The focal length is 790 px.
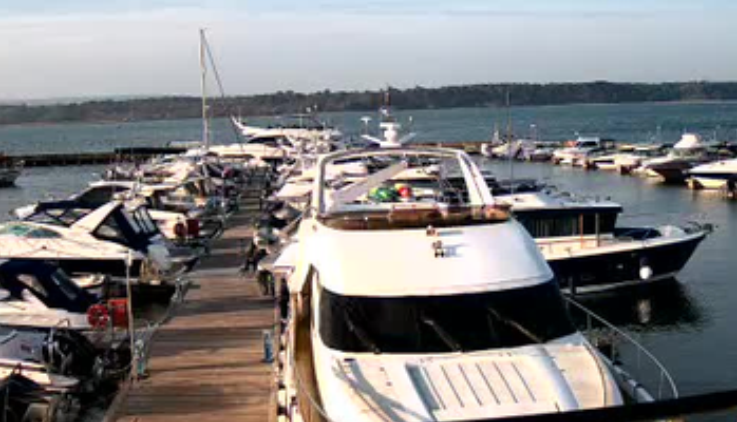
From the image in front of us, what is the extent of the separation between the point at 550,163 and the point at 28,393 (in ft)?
209

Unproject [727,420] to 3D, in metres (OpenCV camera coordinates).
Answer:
(6.98, 4.08, 15.29)

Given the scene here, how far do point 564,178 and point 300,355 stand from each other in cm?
5311

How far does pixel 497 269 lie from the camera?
9.35 m

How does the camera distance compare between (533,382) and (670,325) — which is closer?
(533,382)

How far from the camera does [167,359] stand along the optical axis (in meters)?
15.7

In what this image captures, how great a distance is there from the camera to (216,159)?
5397 cm

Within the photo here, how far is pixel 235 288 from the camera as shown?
22157mm

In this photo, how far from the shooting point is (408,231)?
10.1 m

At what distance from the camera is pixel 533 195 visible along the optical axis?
26.3 m

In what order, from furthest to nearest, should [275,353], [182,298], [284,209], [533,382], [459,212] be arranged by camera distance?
[284,209] → [182,298] → [275,353] → [459,212] → [533,382]

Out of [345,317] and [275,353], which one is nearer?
[345,317]

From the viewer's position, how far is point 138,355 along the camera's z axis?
15005 mm

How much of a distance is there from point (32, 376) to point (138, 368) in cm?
214

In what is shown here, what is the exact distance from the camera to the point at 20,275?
19117 mm

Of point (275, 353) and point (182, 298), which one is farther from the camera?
point (182, 298)

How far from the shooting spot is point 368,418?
7708 mm

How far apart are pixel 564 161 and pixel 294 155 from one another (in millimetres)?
27794

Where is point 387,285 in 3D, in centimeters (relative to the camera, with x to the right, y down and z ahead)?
(22, 87, 924)

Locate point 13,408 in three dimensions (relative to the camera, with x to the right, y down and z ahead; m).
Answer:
(-6.50, 3.62, 14.82)

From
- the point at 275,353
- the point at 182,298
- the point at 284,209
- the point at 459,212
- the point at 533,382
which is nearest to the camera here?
the point at 533,382

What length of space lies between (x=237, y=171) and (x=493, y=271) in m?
43.9

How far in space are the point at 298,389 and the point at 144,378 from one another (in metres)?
6.09
